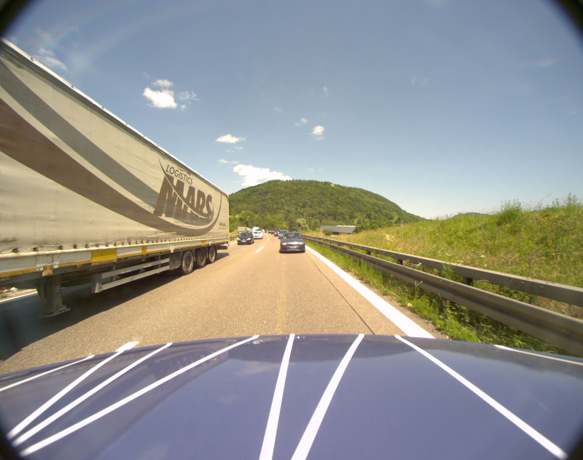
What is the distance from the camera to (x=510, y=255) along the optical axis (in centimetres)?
678

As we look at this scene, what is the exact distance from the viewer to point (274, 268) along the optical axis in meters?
9.00

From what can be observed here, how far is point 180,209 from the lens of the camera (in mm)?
6962

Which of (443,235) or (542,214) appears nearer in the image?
(542,214)

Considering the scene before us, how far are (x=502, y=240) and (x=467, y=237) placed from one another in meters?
1.57

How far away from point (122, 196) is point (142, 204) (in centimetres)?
63

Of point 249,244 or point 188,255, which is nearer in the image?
point 188,255

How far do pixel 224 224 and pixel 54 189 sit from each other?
349 inches

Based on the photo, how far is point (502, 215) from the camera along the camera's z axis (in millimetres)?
8923

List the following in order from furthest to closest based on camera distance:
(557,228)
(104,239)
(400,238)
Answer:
(400,238) → (557,228) → (104,239)

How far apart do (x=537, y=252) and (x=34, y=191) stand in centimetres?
1193

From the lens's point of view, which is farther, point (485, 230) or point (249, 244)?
point (249, 244)

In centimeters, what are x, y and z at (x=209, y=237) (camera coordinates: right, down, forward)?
(-390, 23, 959)

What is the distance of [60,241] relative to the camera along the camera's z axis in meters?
3.21

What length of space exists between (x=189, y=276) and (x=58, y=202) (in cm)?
499

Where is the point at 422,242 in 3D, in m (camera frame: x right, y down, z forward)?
(6.22, 0.51, 9.79)

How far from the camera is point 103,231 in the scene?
3.96m

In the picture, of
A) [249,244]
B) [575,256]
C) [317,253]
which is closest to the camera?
[575,256]

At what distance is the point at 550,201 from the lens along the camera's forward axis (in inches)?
298

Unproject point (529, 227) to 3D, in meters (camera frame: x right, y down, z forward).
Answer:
(8.94, -0.20, 7.74)

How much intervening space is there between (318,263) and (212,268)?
4.93 m

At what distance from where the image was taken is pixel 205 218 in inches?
361

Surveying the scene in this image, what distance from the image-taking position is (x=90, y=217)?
3.72m
